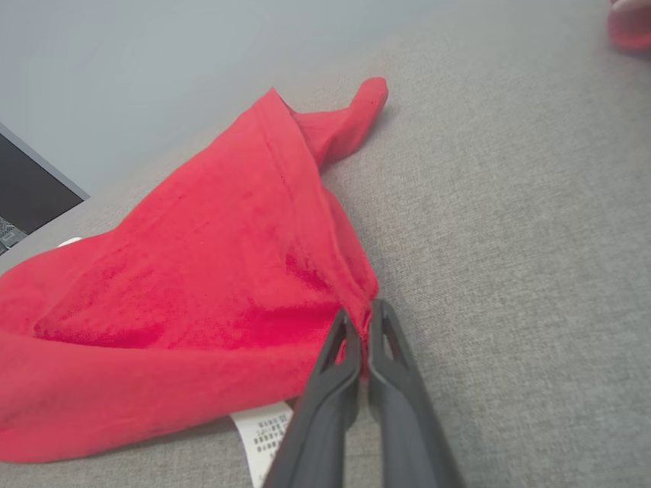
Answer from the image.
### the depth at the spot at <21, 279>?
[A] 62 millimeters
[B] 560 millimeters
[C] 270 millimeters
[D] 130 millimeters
[C] 270 millimeters

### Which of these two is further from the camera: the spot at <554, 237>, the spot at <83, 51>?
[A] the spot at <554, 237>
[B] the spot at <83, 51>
[B] the spot at <83, 51>

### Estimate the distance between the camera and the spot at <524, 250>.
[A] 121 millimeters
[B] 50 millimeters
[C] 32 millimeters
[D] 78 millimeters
[A] 121 millimeters

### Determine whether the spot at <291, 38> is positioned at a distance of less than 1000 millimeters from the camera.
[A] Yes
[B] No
[A] Yes

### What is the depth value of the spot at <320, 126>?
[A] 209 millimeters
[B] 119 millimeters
[A] 209 millimeters

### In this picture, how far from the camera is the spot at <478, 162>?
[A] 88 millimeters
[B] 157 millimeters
[B] 157 millimeters

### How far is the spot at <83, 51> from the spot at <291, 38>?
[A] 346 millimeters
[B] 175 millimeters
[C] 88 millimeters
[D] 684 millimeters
[A] 346 millimeters

